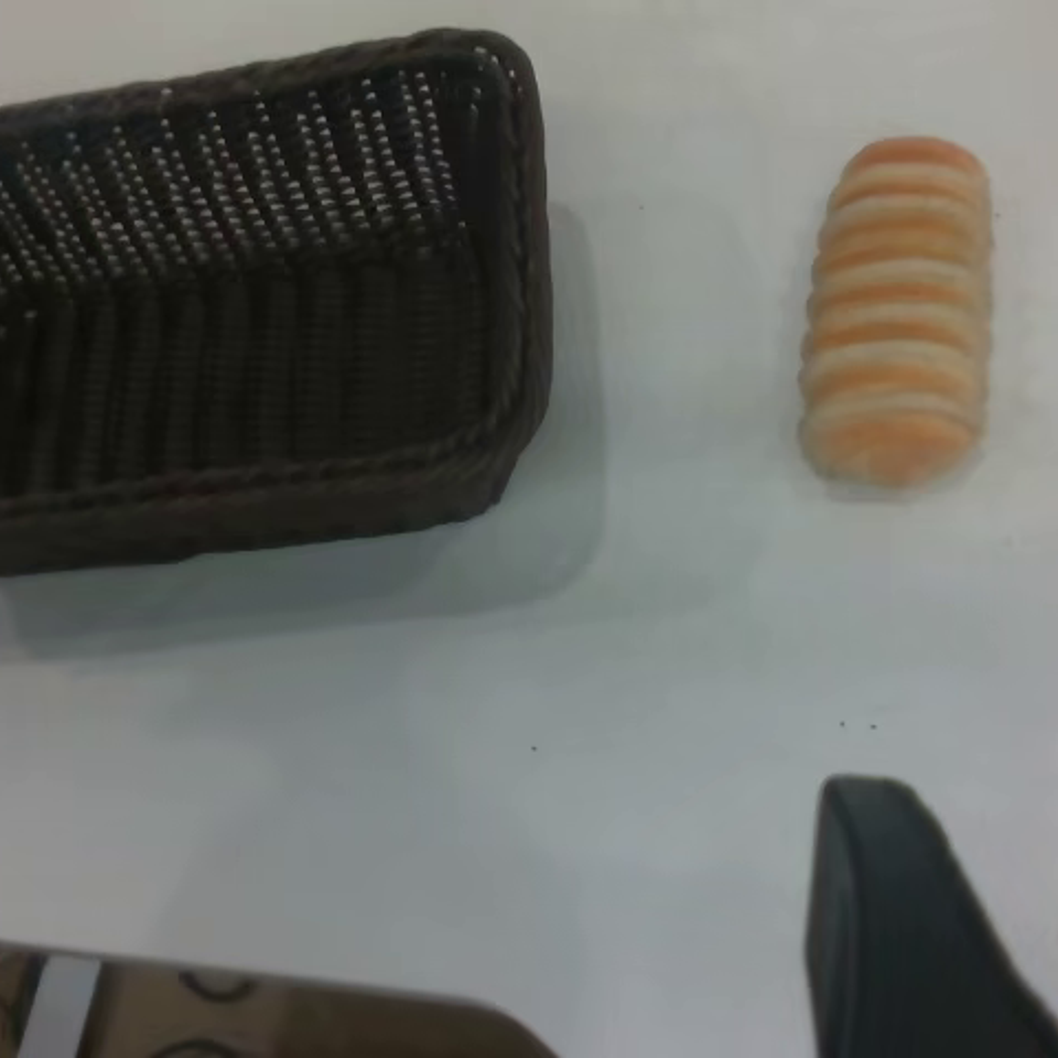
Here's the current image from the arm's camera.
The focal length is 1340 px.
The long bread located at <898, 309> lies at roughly 47.4 centimetres from the camera.
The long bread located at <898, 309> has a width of 6.3 centimetres.
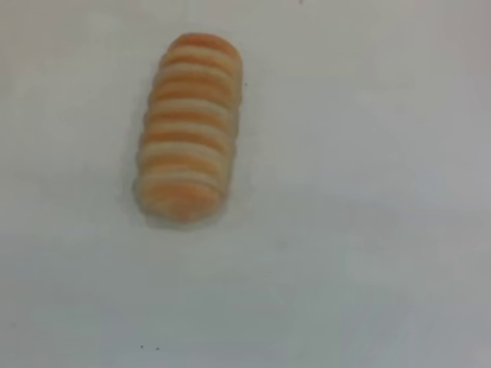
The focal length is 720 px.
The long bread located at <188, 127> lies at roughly 47.0 centimetres from the camera.
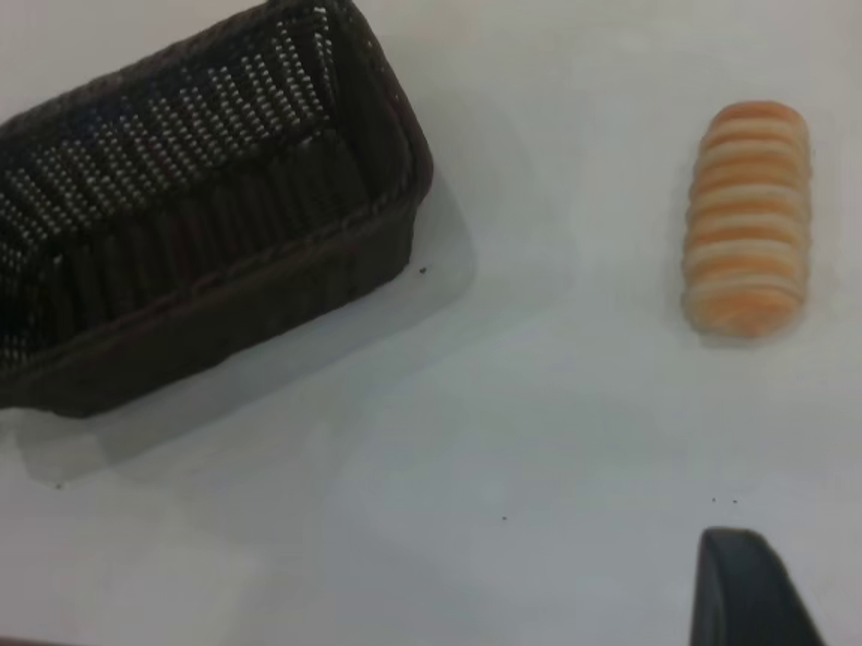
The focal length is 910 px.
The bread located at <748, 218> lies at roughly 47.6 centimetres from the camera.
